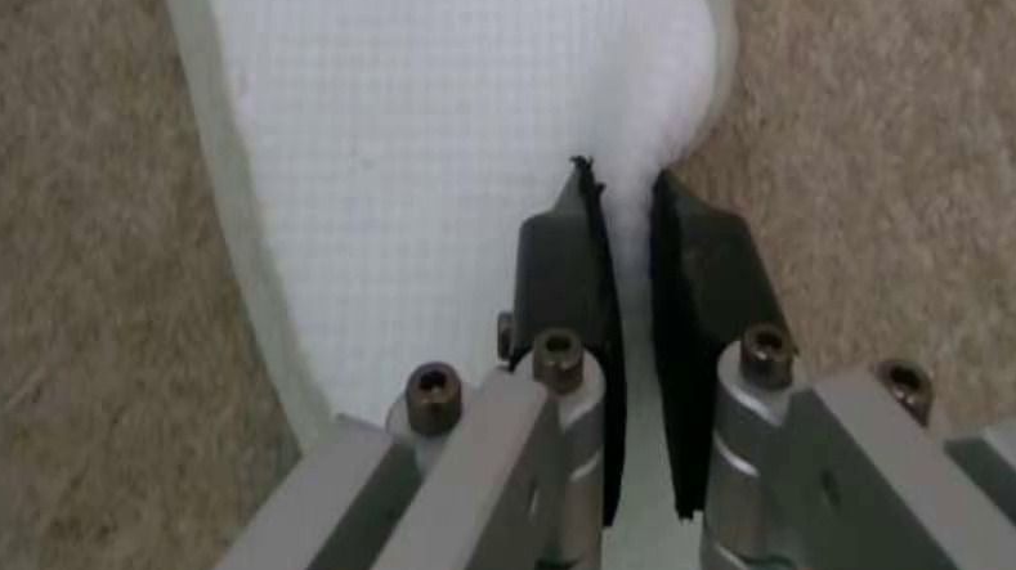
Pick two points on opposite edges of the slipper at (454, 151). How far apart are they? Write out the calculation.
Real span ≈ 12.4 cm
Opposite edges: (221, 222), (733, 68)
Span in the image = √((733 - 221)² + (222 - 68)²) = 535 px
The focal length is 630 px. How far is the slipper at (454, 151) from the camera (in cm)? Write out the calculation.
Depth = focal length · real span / span in the image = 630 · 12.4 / 535 = 14.6 cm
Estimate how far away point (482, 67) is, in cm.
15.3
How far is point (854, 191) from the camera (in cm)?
15.0
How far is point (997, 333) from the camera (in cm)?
14.0
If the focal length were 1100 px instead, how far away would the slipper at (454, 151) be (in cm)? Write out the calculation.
Depth = focal length · real span / span in the image = 1100 · 12.4 / 535 = 25.5 cm
